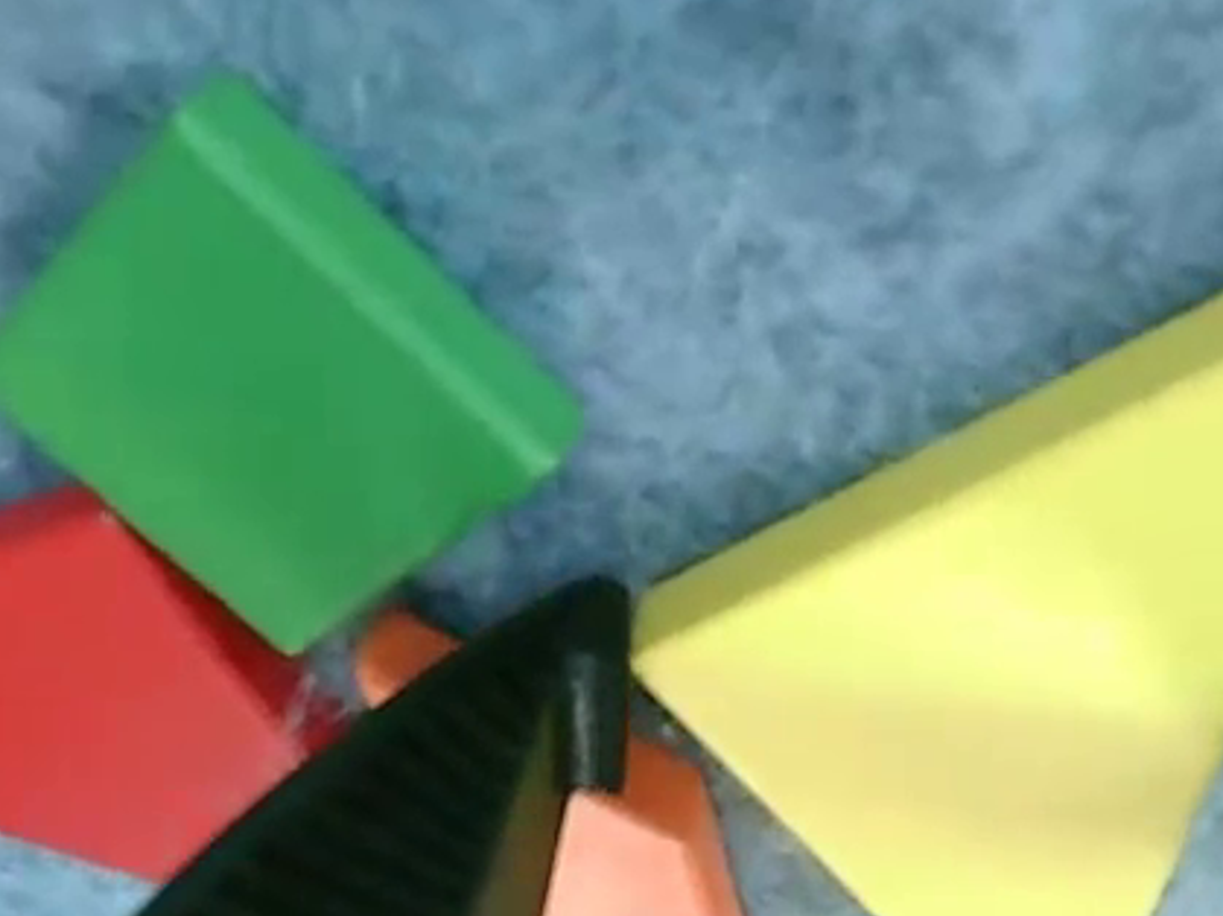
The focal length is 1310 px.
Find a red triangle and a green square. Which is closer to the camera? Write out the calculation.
Red triangle: at (7, 669), depth ≈ 11.9 cm
Green square: at (240, 354), depth ≈ 9.5 cm
Comparison: 9.5 < 11.9
Closer: green square
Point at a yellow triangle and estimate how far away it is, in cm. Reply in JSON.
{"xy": [985, 669], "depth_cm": 10.3}
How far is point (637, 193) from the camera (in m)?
0.094
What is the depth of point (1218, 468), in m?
0.089
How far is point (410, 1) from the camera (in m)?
0.089
